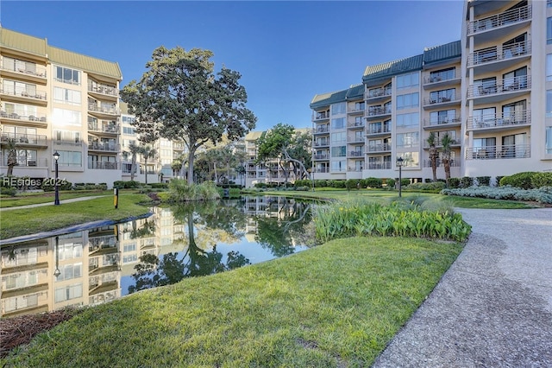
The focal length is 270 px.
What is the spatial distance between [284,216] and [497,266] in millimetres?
10481

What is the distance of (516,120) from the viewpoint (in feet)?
69.2

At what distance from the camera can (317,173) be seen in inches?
1807

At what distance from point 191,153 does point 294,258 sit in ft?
81.2

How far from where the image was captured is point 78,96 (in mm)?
31422

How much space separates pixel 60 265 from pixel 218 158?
52.1 m

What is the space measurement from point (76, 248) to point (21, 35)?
114ft

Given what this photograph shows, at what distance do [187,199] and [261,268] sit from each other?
20742 millimetres

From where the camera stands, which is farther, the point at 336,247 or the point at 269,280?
the point at 336,247

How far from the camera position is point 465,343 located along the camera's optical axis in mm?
2568

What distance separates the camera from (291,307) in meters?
3.22

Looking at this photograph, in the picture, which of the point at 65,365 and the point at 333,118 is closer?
the point at 65,365

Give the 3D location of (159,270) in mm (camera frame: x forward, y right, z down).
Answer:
(6004, -2640, 1958)

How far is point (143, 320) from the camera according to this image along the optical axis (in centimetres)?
294

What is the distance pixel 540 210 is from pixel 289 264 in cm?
1364

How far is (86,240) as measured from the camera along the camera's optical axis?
8.48 meters

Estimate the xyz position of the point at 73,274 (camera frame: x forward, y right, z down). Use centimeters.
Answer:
(555, -423, 188)

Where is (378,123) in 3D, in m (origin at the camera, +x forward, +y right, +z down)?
(37.34, 14.36, -8.54)

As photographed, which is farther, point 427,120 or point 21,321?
point 427,120

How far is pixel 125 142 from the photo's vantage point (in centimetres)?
5491

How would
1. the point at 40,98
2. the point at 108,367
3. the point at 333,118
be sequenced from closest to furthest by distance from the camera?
the point at 108,367
the point at 40,98
the point at 333,118

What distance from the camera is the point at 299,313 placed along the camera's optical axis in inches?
122

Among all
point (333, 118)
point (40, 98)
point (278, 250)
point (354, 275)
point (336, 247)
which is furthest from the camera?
point (333, 118)
